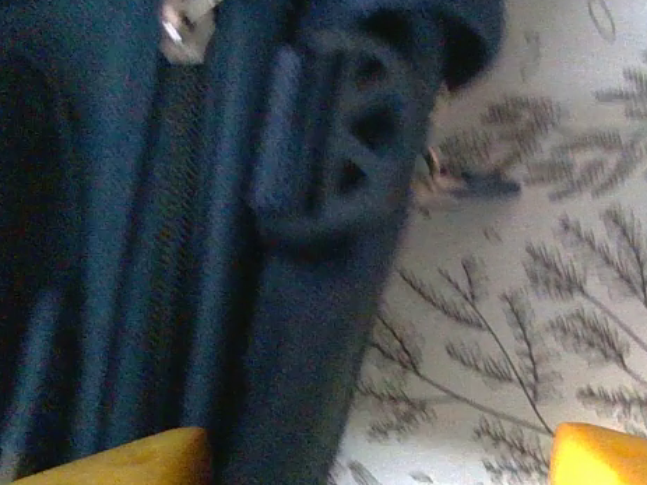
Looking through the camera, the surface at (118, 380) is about ten centimetres away.
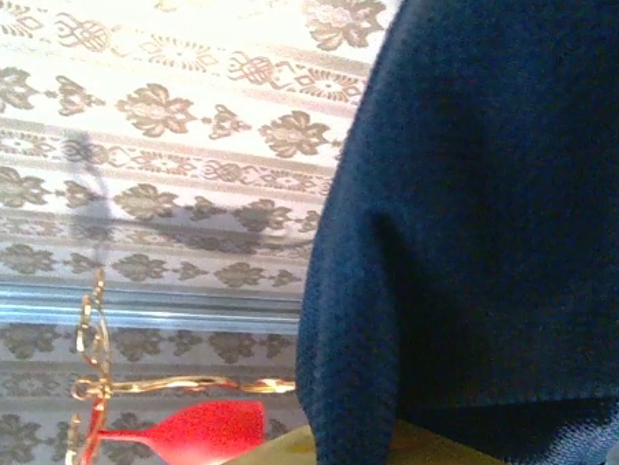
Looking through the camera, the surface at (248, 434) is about fifty-five centimetres away.
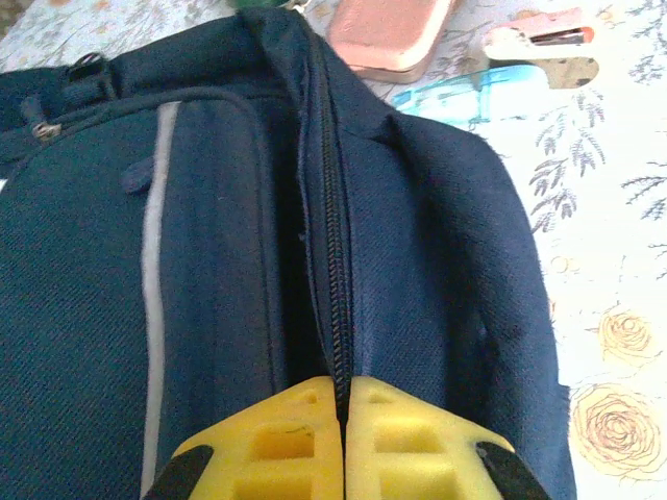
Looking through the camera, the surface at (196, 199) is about fifteen centimetres away.
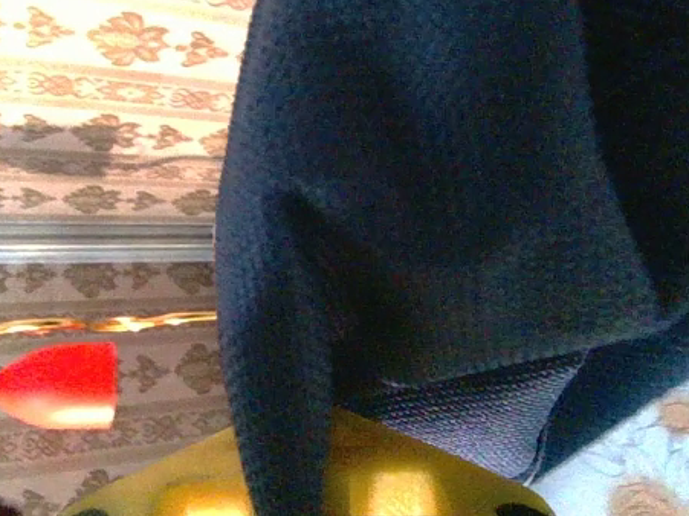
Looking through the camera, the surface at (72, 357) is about fifty-five centimetres away.
